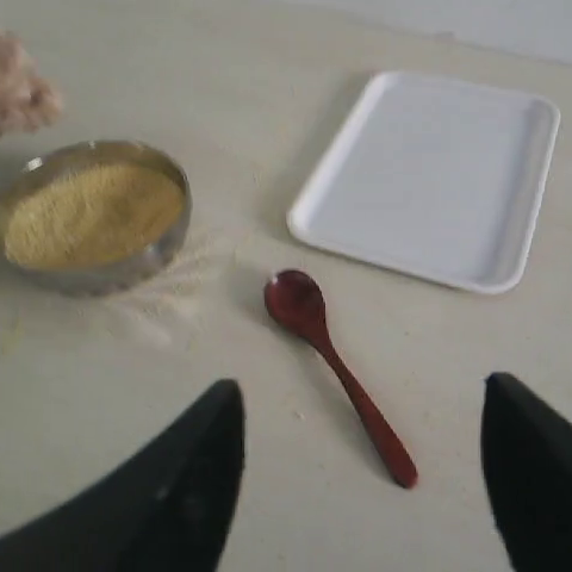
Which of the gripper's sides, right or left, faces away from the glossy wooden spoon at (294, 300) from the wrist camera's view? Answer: Right
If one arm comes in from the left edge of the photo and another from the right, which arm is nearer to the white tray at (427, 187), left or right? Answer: Right
